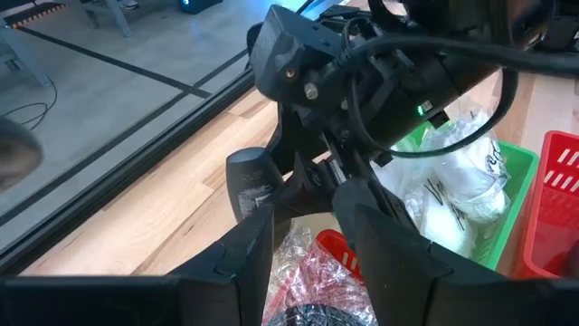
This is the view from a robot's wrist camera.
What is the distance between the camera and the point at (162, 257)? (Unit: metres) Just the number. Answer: 0.273
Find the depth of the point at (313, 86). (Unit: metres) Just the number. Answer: 0.139
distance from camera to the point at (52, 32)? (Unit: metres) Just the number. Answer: 3.186
